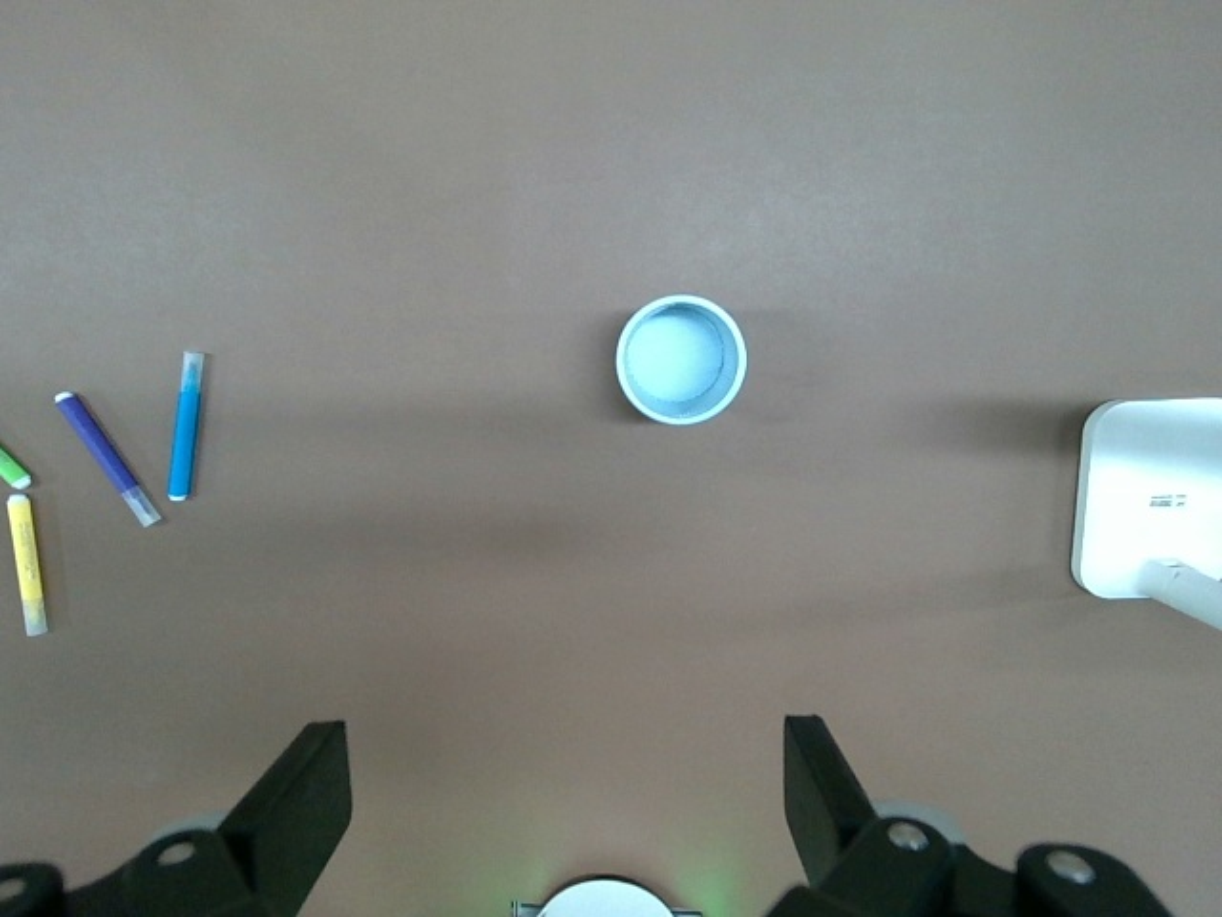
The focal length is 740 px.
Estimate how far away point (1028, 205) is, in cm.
57.3
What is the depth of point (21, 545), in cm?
65.3
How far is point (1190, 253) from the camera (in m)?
0.57
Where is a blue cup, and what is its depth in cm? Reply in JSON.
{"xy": [680, 360], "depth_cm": 59.9}
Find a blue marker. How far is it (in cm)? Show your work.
Pixel: (184, 425)
Edge pixels: (178, 501), (195, 351)
Apparent size = √((195 − 178)² + (501 − 351)²) = 151 px
Actual size ≈ 13.2 cm
Depth = focal length × actual size ÷ apparent size = 740 × 13.2 ÷ 151 = 64.7 cm
